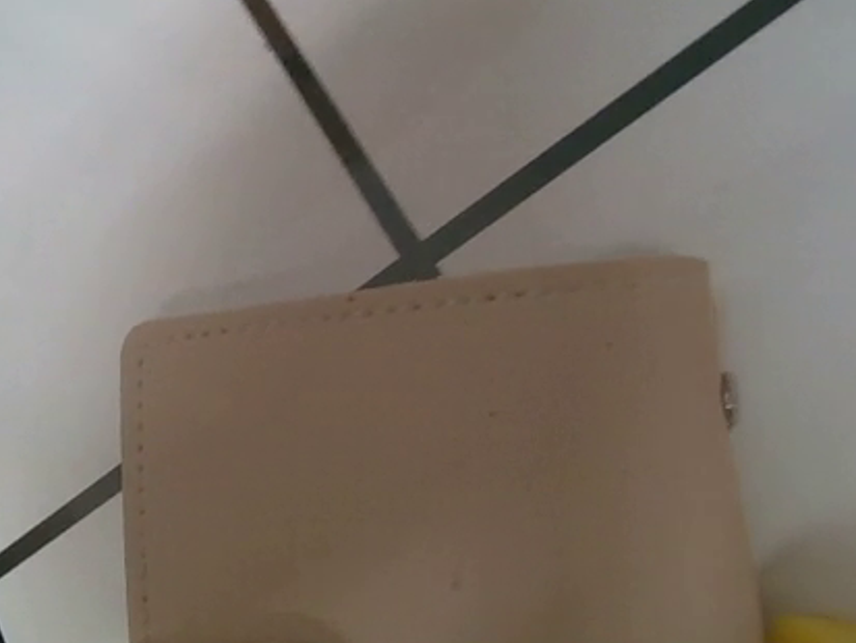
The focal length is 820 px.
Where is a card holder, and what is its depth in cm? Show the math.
Location: (459, 525)
Endpoints: (126, 603), (750, 554)
Size in pixels = √((750 − 126)² + (603 − 554)²) = 626 px
Actual size ≈ 7.2 cm
Distance = focal length × actual size / size in pixels = 820 × 7.2 / 626 = 9.4 cm
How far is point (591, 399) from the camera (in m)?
0.088
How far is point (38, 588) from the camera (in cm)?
14.0
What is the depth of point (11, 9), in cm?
15.2
